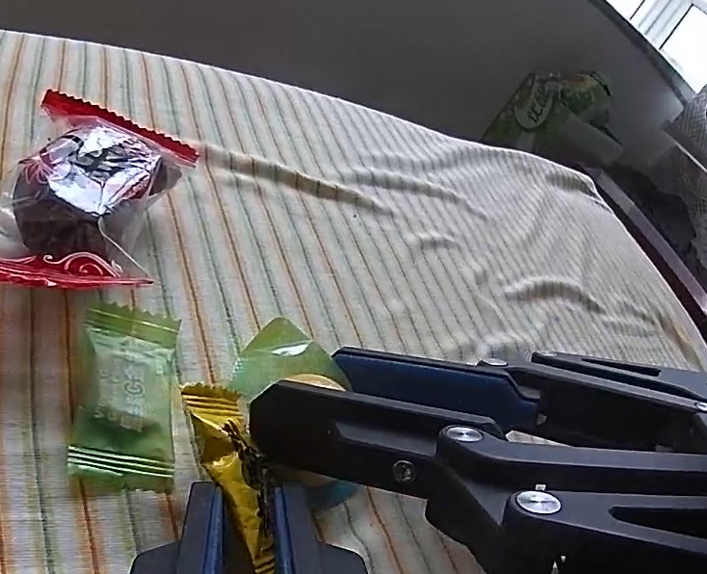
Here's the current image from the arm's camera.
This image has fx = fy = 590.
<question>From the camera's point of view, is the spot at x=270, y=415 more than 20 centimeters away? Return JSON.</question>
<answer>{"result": false}</answer>
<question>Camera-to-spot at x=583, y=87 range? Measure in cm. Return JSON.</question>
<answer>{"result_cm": 86.4}</answer>
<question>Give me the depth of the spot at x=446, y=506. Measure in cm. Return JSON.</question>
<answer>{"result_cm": 9.5}</answer>
